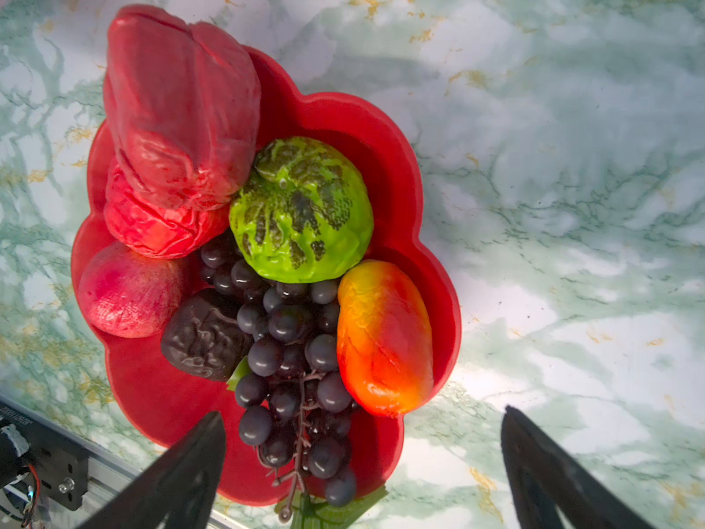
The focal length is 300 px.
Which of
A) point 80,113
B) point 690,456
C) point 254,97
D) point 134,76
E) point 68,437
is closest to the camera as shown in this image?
point 134,76

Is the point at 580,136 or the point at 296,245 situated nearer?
the point at 296,245

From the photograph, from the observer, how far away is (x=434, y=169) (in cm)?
17.9

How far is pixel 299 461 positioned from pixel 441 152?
0.190 meters

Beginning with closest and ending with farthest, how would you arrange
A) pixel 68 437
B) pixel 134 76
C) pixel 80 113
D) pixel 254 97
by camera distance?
1. pixel 134 76
2. pixel 254 97
3. pixel 80 113
4. pixel 68 437

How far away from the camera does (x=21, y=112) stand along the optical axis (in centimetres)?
27.0

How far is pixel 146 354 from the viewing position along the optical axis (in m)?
0.227

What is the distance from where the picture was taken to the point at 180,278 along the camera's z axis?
0.647ft

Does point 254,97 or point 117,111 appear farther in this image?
point 254,97

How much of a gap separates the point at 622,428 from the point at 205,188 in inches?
10.21

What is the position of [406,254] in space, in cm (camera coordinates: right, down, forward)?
(2.8, -0.5, 15.2)

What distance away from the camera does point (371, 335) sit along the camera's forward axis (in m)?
0.128

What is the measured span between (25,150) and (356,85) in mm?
315

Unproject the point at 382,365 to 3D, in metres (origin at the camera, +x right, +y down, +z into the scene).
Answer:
(0.013, 0.039, 0.123)

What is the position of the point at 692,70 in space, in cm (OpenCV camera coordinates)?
(16.7, -9.0, 13.7)

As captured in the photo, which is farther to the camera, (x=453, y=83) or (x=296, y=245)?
(x=453, y=83)

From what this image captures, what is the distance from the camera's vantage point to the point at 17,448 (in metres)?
0.328

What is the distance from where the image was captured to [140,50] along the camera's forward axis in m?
0.108

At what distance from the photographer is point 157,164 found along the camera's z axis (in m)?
0.112

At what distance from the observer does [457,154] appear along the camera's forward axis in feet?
0.569

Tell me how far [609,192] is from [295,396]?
0.667ft

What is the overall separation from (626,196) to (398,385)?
15.5cm

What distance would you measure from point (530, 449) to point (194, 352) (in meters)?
0.179
